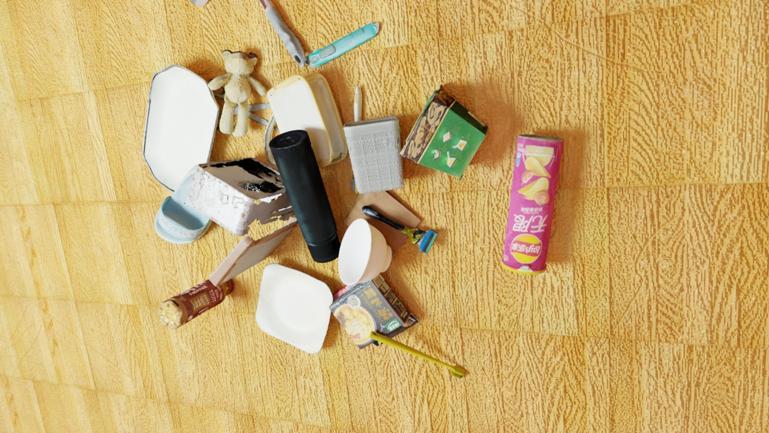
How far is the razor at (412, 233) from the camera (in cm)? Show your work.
Edge pixels: (362, 207), (433, 243)
Actual size across the line of sight ≈ 14.0 cm
Size in pixels = √((433 - 362)² + (243 - 207)²) = 80 px
Focal length ≈ 550 px
Distance = focal length × actual size / size in pixels = 550 × 14.0 / 80 = 96.2 cm
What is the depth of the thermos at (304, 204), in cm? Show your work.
Edge pixels: (286, 131), (329, 261)
Actual size across the line of sight ≈ 24.4 cm
Size in pixels = √((329 - 286)² + (261 - 131)²) = 137 px
Distance = focal length × actual size / size in pixels = 550 × 24.4 / 137 = 98.0 cm
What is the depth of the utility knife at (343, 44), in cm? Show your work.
Edge pixels: (306, 62), (379, 26)
Actual size across the line of sight ≈ 14.0 cm
Size in pixels = √((379 - 306)² + (62 - 26)²) = 81 px
Distance = focal length × actual size / size in pixels = 550 × 14.0 / 81 = 95.1 cm
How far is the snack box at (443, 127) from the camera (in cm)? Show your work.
Edge pixels: (442, 88), (404, 157)
Actual size across the line of sight ≈ 12.5 cm
Size in pixels = √((442 - 404)² + (157 - 88)²) = 79 px
Distance = focal length × actual size / size in pixels = 550 × 12.5 / 79 = 87.0 cm
